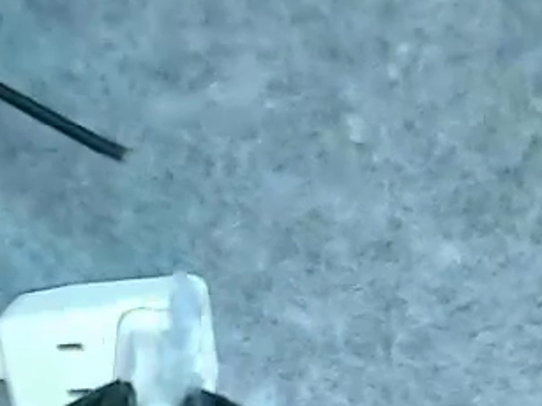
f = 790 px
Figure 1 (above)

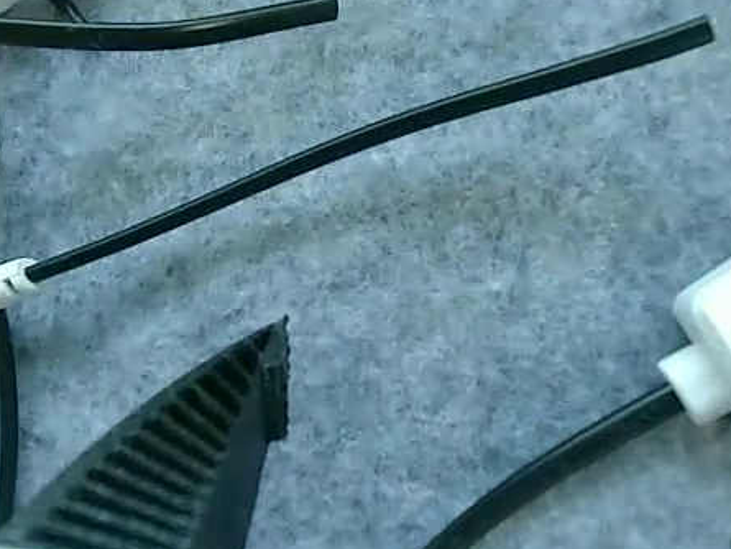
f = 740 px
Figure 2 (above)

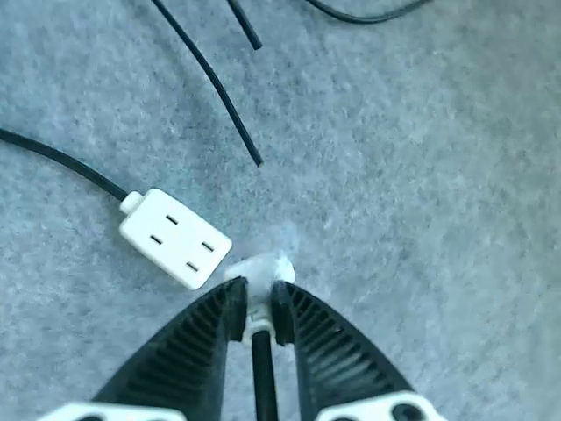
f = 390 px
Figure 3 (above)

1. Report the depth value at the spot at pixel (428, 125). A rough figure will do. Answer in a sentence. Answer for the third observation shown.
The spot at pixel (428, 125) sits about 24 cm away.
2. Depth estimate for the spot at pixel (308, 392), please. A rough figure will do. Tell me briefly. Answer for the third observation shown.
8 cm from the camera.
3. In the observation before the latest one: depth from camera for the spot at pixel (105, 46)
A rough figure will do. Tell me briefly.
About 13 cm.
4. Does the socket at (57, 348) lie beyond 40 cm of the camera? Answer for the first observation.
No
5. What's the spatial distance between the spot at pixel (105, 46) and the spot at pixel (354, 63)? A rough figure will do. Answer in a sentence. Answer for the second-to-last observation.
It's about 5 cm.
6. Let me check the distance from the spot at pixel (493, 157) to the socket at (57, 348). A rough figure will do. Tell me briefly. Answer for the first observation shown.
Close to 11 cm.
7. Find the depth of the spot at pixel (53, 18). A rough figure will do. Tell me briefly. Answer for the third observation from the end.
17 cm from the camera.
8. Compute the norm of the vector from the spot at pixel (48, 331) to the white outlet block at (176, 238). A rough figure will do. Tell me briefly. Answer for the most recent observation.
About 8 cm apart.
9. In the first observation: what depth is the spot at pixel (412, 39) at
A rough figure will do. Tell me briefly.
18 cm, roughly.
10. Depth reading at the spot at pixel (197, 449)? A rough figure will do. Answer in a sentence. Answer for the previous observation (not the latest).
That's 10 cm.
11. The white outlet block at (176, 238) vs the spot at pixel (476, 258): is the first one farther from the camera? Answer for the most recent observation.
No
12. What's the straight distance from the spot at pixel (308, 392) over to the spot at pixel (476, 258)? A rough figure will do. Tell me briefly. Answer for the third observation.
Straight line: 20 cm.
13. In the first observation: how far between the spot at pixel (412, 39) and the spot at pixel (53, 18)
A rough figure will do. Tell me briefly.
Best guess: 8 cm.
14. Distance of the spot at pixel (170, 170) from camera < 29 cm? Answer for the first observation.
Yes
